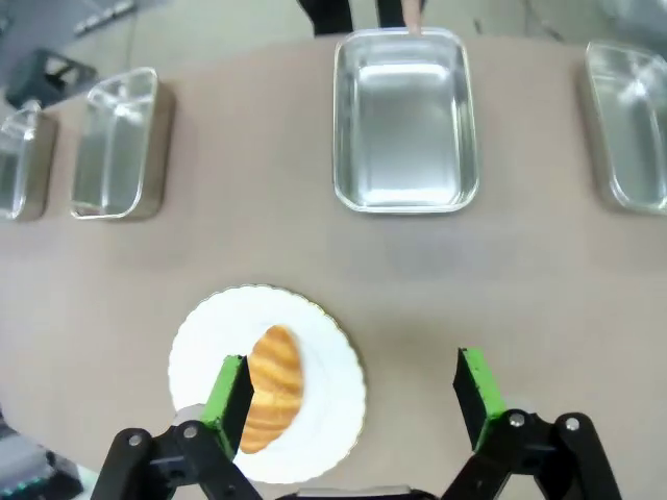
Which has the lower depth value, point column 505, row 78 or point column 85, row 286? Answer: Point column 505, row 78
From where this photo was taken, how far away is the bread at column 277, row 374? Use m. Answer: 0.344 m
Can you tell me which is farther away, point column 146, row 415 or point column 13, row 317? Answer: Point column 13, row 317
Need depth of the container at column 403, row 121 from the camera. Use m. Answer: 0.372 m
Work out how far point column 385, row 276 is from the camera's viewpoint. Use m. Answer: 0.367 m
What depth would a depth sensor at the camera report for point column 623, row 391? Use m. Answer: 0.307 m
Please report the distance between the lens and point column 176, row 163. Use m. Answer: 0.422 m
Please give distance of the bread at column 277, row 374 from the container at column 403, row 121. Use m. Answer: 0.285 m
